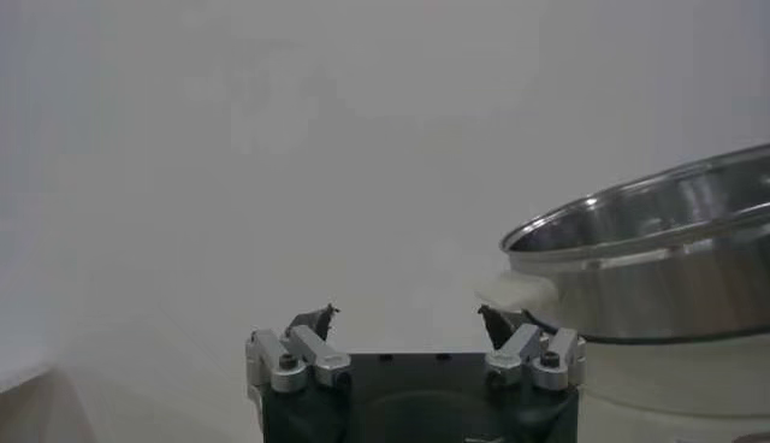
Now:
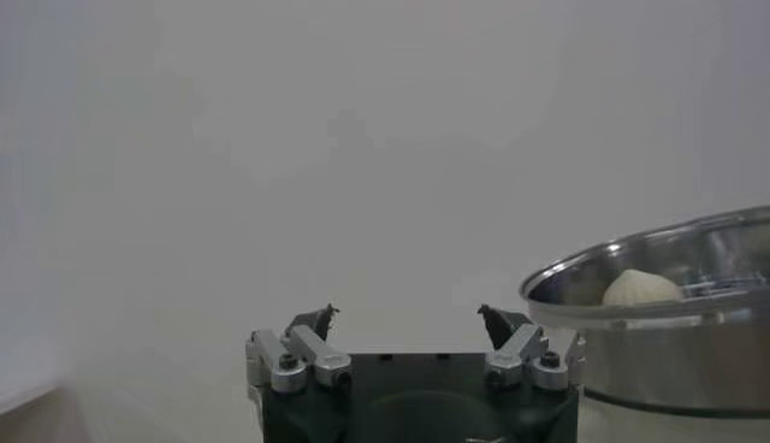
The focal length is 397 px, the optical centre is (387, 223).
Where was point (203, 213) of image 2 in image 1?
[183, 189]
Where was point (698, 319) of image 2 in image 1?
[665, 252]
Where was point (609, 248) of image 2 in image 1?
[586, 202]
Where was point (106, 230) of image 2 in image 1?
[84, 211]
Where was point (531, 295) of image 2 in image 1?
[512, 248]
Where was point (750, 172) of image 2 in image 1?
[721, 125]
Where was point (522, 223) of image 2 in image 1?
[503, 184]
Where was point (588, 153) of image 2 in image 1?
[566, 112]
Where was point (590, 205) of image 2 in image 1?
[568, 164]
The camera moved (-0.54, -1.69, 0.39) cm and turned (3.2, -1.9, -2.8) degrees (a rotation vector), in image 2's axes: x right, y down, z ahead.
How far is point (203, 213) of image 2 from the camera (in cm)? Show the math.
Same point in image 1: (183, 189)
Lens distortion: small
Corrected for the turn = (183, 189) rotated by (-3.2, 1.9, 2.8) degrees = (201, 202)
Shift in y = 202 - 213 = -11 px
Pixels from centre = 202 - 223 = -21 px
Depth = (focal length * move down - pixels from centre * move ahead) / shift = (397 * (-1.69) - (-21) * 0.39) / (-11) = (-670.93 - (-8.19)) / (-11) = -662.74 / (-11) = 60.2 cm
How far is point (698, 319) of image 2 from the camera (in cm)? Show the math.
Same point in image 1: (665, 252)
Lens distortion: small
Corrected for the turn = (665, 252) rotated by (-3.2, 1.9, 2.8) degrees = (685, 290)
Shift in y = 290 - 319 = -29 px
Pixels from centre = 290 - 223 = 67 px
Depth = (focal length * move down - pixels from centre * move ahead) / shift = (397 * (-1.69) - 67 * 0.39) / (-29) = (-670.93 - 26.13) / (-29) = -697.06 / (-29) = 24.0 cm
